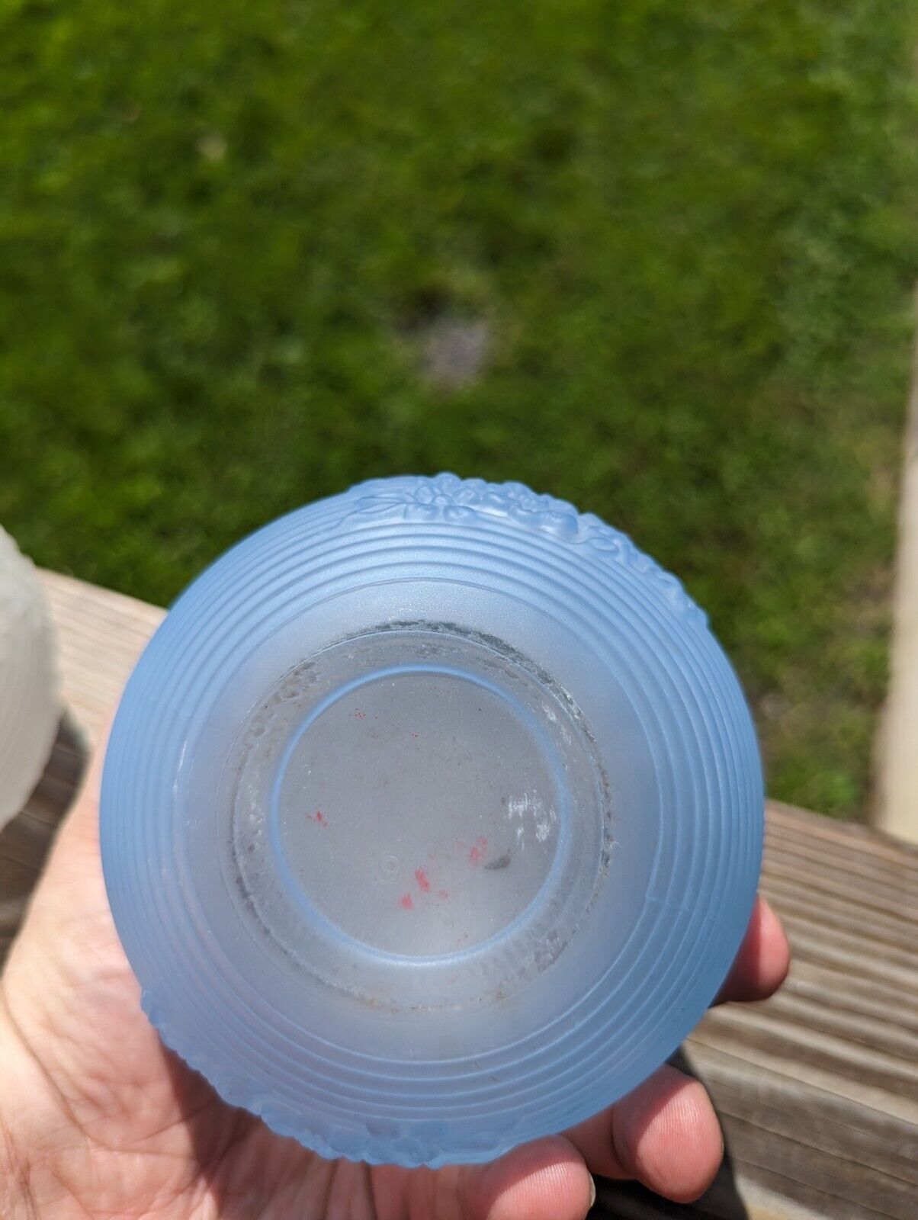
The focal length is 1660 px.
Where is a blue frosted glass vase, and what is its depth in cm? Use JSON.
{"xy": [428, 821], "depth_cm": 27.8}
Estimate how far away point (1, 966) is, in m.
0.338
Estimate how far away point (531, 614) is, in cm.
27.7
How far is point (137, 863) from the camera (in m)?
0.276
